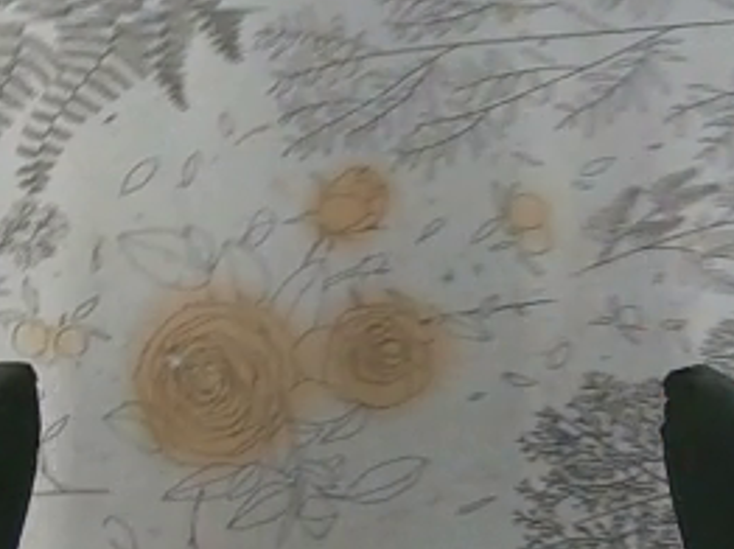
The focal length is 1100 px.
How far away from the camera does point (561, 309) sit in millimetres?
273

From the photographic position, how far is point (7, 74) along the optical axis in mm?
290

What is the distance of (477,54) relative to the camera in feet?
0.947

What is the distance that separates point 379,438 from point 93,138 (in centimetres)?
10.7

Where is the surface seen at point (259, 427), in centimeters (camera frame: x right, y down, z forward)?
(-2.6, 3.7, 26.8)

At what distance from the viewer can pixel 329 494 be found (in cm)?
26.4

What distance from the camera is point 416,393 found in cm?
26.9

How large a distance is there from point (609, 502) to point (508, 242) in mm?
68

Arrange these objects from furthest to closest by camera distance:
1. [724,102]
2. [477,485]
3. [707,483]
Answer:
1. [724,102]
2. [477,485]
3. [707,483]

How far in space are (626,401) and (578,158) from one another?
0.063 meters

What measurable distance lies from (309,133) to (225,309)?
0.167 feet

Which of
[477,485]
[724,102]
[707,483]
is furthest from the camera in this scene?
[724,102]

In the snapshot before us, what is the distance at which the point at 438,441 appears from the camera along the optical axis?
0.872 ft

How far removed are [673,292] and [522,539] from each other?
0.071 meters

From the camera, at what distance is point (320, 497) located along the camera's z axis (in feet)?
0.865

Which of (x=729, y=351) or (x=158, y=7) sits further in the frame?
(x=158, y=7)

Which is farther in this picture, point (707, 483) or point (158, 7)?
point (158, 7)

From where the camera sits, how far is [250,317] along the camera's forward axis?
274mm

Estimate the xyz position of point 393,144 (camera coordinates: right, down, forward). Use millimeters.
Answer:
(7, -34, 283)

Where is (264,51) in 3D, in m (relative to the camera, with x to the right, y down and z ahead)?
(-0.027, -0.059, 0.290)

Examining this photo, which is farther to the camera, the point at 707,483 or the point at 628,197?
the point at 628,197

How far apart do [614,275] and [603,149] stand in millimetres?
33

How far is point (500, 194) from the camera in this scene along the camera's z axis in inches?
11.01
